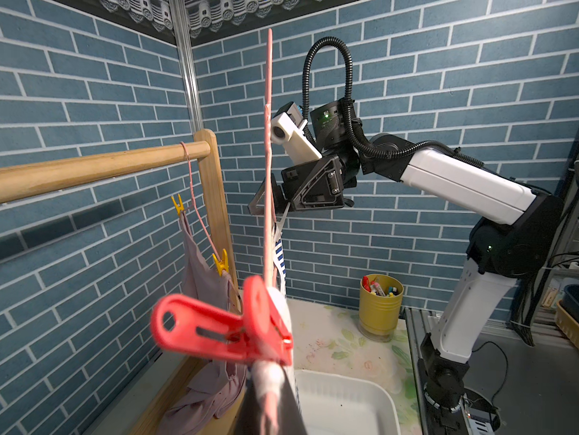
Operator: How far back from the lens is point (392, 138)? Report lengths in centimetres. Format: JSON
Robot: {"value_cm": 40.4}
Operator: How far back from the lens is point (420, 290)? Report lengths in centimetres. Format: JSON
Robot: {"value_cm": 84.4}
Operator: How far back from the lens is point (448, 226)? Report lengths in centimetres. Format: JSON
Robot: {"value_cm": 75.8}
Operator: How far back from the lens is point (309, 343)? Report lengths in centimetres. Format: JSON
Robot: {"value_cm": 72.7}
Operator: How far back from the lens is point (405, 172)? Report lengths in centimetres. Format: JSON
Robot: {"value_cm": 40.1}
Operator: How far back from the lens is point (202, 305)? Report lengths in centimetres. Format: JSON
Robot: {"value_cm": 7.8}
